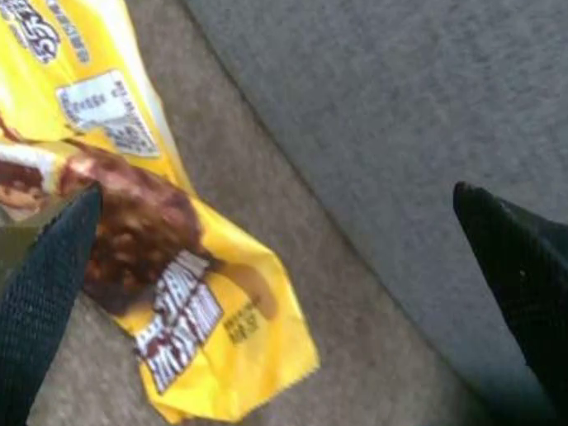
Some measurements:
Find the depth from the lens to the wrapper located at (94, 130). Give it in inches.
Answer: The wrapper located at (94, 130) sits about 5.9 in away.
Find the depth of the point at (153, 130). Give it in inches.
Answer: The point at (153, 130) sits about 6.3 in away.
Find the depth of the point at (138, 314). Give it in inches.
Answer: The point at (138, 314) sits about 6.3 in away.
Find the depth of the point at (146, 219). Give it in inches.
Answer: The point at (146, 219) sits about 5.7 in away.
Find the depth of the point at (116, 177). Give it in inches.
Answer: The point at (116, 177) sits about 5.5 in away.
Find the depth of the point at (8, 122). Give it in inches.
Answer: The point at (8, 122) sits about 5.2 in away.
